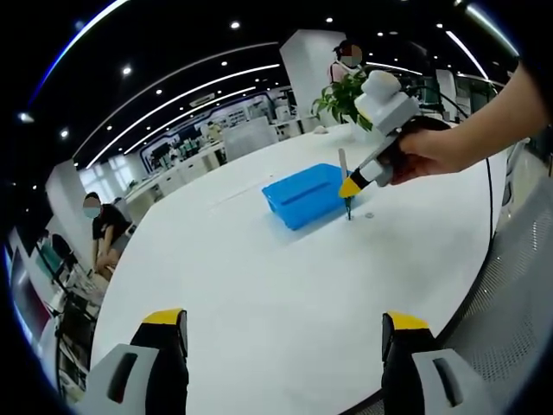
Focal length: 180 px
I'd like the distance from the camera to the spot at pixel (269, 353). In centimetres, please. Around 17.0 centimetres.
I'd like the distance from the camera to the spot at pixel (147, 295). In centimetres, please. Around 29.6 centimetres.
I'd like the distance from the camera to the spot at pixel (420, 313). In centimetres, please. Around 14.7 centimetres.
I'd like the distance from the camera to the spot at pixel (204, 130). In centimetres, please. Around 418.1 centimetres.
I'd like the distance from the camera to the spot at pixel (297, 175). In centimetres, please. Around 41.6 centimetres.
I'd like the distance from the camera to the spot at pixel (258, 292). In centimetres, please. Around 24.7 centimetres.
